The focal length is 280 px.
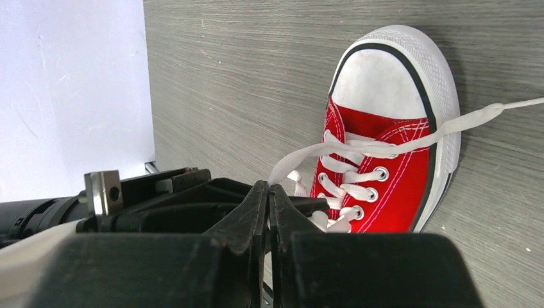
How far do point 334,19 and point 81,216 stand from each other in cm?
22.6

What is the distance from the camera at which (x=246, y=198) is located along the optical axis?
11.2 cm

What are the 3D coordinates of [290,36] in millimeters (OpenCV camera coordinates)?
(16, -116, 271)

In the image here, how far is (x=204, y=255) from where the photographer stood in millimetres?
33

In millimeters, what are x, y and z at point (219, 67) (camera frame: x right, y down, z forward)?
(-75, -119, 378)

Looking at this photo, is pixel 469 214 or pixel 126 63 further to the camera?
pixel 126 63

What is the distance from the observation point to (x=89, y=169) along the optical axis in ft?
2.140

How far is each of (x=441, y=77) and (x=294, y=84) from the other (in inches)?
5.84

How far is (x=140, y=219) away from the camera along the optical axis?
10.6 cm

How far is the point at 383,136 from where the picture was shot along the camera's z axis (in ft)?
0.563

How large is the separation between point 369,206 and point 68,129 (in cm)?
65.8

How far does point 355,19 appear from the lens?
0.217 metres

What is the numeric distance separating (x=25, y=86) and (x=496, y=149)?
71.5 centimetres

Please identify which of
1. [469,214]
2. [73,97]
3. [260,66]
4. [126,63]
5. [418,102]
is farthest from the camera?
[126,63]

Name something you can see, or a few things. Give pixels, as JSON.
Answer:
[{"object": "white lace", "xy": [381, 151]}]

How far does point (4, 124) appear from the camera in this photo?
1.718 feet

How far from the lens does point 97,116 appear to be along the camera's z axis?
620mm

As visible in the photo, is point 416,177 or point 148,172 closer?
point 416,177
